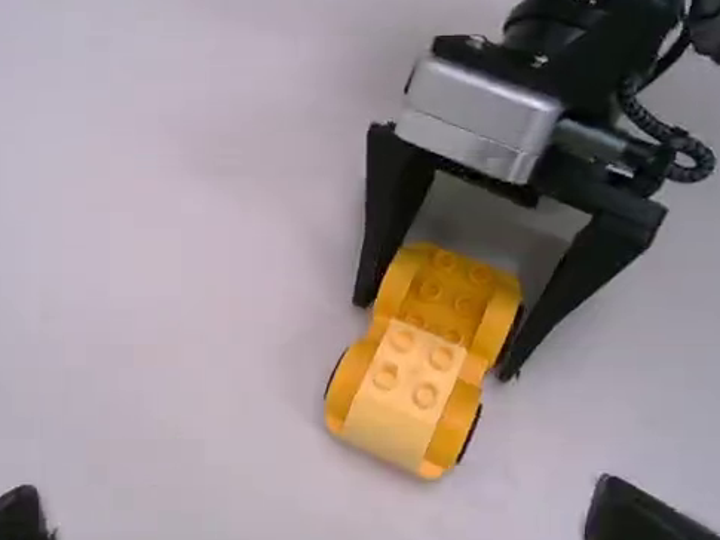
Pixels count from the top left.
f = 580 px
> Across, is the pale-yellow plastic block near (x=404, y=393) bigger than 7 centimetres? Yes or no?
No.
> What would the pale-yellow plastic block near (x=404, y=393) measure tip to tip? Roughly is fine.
Around 9 centimetres.
